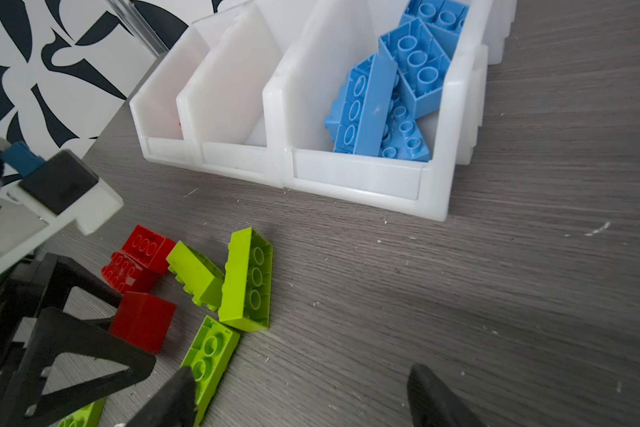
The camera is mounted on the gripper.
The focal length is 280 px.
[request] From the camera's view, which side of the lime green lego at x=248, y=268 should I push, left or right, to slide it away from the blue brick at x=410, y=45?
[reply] right
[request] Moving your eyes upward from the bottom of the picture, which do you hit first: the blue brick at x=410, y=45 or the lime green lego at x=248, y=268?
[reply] the lime green lego
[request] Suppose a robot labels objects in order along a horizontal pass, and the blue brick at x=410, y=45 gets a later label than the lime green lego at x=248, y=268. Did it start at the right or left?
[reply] left
